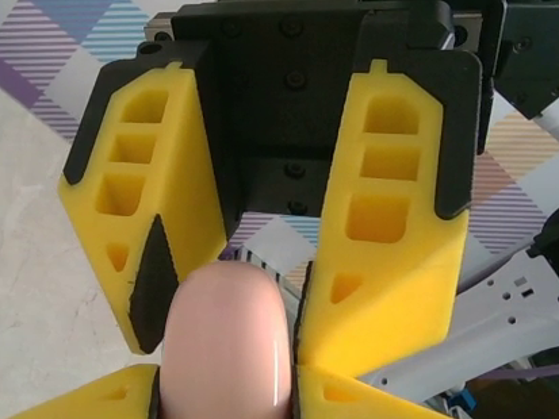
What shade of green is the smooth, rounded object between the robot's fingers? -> It's pink, not green
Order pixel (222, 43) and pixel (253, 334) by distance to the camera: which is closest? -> Pixel (253, 334) is nearer the lens.
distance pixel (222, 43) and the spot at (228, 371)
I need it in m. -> 0.096 meters or so.
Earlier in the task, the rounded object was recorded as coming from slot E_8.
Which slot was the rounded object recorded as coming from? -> It was recorded as coming from slot E_8.
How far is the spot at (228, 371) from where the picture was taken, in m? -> About 0.073 meters from the camera.
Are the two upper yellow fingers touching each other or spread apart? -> Spread apart
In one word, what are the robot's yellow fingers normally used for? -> Gripping
